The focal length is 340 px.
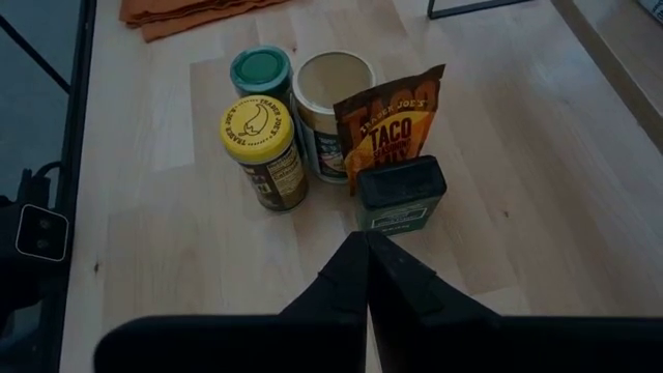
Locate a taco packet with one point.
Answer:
(393, 119)

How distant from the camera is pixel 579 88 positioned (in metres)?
0.358

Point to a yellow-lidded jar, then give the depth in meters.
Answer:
(260, 140), 0.218 meters

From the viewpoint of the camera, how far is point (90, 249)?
0.309m

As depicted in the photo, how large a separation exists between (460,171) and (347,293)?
0.942 ft

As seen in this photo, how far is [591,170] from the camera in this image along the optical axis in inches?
12.51

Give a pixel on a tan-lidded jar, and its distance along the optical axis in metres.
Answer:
[334, 87], 0.233 metres

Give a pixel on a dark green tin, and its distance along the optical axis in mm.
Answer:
(403,195), 228 mm

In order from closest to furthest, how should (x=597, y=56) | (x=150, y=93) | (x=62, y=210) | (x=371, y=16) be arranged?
1. (x=597, y=56)
2. (x=62, y=210)
3. (x=150, y=93)
4. (x=371, y=16)

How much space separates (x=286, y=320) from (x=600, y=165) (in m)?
0.389

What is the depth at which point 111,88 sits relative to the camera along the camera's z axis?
38.8 centimetres

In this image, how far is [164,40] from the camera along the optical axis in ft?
1.364

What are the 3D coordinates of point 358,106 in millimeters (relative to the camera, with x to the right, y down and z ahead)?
(16, -53, 218)

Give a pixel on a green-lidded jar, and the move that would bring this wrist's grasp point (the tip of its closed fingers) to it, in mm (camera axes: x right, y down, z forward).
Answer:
(260, 70), offset (-64, -104, 135)

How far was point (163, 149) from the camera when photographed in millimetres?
350

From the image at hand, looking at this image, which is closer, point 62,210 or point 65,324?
point 65,324

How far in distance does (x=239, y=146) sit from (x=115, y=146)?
22.0cm

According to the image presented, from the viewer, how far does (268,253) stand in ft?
0.982

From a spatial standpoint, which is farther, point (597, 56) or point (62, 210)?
point (62, 210)

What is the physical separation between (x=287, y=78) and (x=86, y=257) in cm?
24.9

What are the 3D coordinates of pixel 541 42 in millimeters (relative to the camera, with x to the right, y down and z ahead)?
(241, -169, 387)

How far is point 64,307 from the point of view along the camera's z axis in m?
0.287
